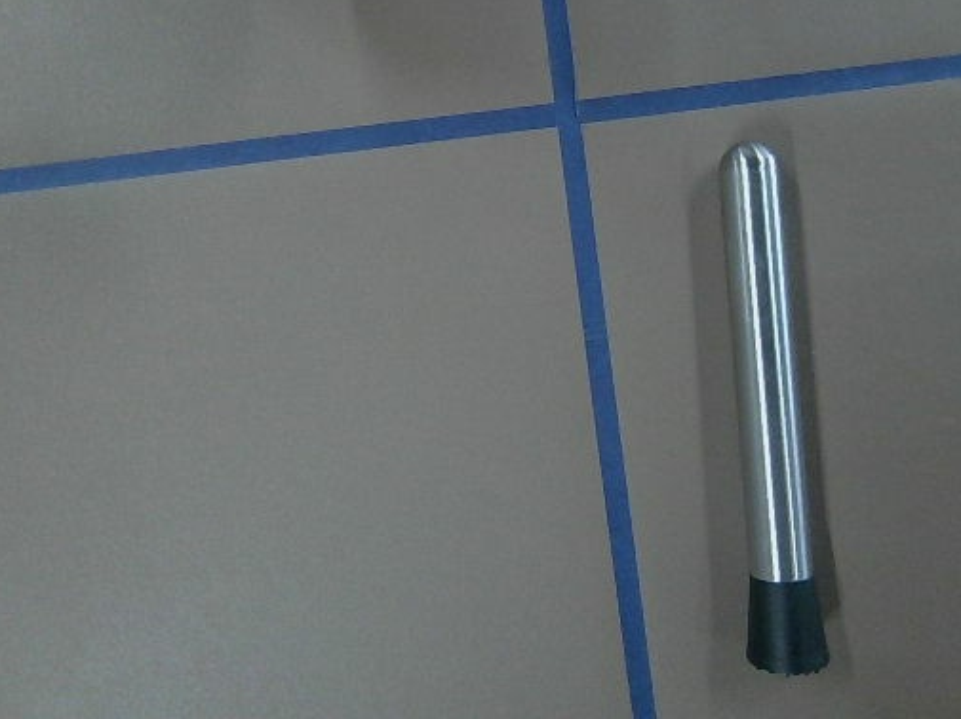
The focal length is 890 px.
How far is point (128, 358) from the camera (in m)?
0.360
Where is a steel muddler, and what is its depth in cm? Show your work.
Position in the image: (771, 415)
Edges: (759, 144), (789, 674)
Size in the image = √((789 − 759)² + (674 − 144)²) = 531 px
Actual size ≈ 21.4 cm
Distance = focal length × actual size ÷ size in the image = 890 × 21.4 ÷ 531 = 35.9 cm
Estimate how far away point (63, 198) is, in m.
0.358
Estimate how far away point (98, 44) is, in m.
0.358
